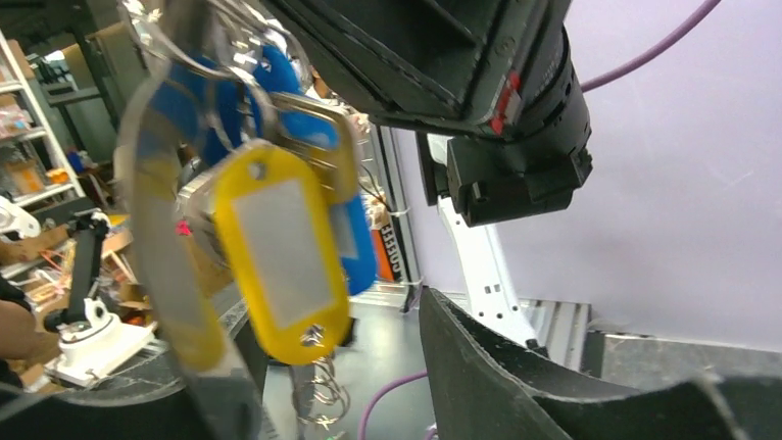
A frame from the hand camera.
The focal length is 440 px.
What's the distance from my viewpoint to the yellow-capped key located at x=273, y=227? Roughly 3.1 inches
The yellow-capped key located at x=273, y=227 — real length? Roughly 1.6 inches
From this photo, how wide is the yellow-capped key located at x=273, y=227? Roughly 0.8 inches
